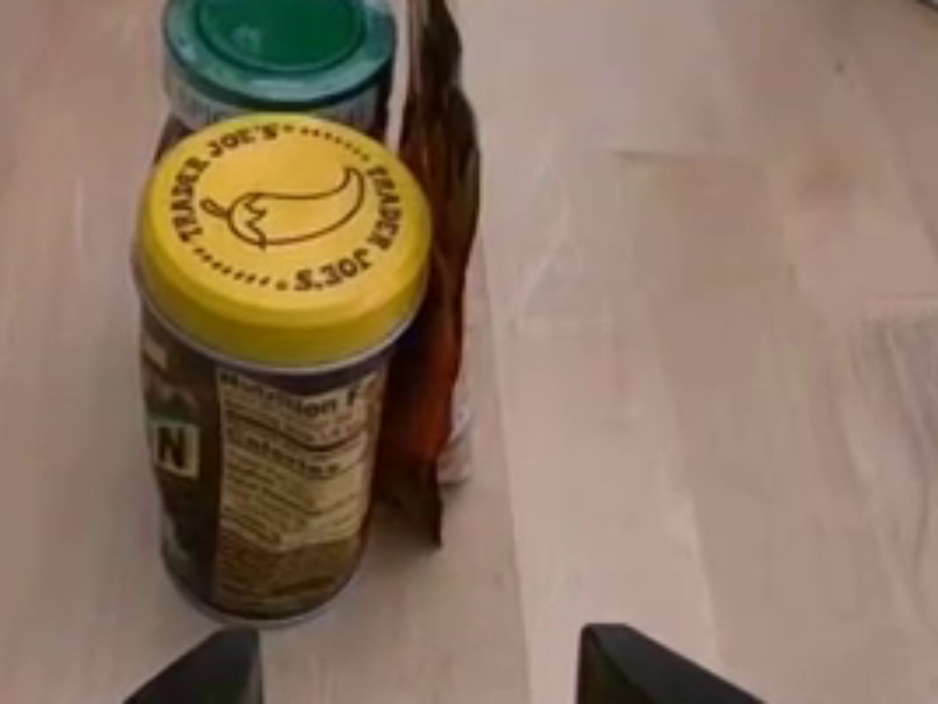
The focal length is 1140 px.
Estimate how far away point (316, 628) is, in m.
0.261
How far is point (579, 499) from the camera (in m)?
0.285
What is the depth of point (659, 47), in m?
0.389
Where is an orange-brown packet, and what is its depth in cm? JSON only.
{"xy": [442, 327], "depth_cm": 20.5}
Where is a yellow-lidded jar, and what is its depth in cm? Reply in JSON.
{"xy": [278, 369], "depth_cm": 18.2}
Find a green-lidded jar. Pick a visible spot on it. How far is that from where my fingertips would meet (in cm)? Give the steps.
Where the fingertips would meet: at (419, 671), depth ≈ 10.9 cm
Green-lidded jar: at (278, 33), depth ≈ 21.3 cm
Ahead = object depth − fingertip depth = 21.3 − 10.9 = 10.4 cm
Right of the fingertips ≈ -1.6 cm
Down from the fingertips ≈ -10.2 cm
Distance = √(ahead² + right² + down²) = √(10.4² + (-1.6)² + (-10.2)²) = 14.7 cm
